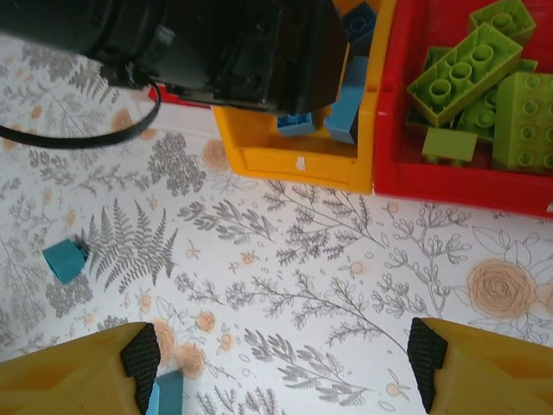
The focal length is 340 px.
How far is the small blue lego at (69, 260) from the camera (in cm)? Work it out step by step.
Actual span ≈ 4.2 cm
Opposite edges: (60, 242), (77, 275)
Span in pixels = √((77 - 60)² + (275 - 242)²) = 37 px
Distance from the camera = focal length · actual span / span in pixels = 340 · 4.2 / 37 = 38.6 cm
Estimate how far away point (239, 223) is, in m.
0.313
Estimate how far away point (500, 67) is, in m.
0.211
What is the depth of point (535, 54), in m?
0.244
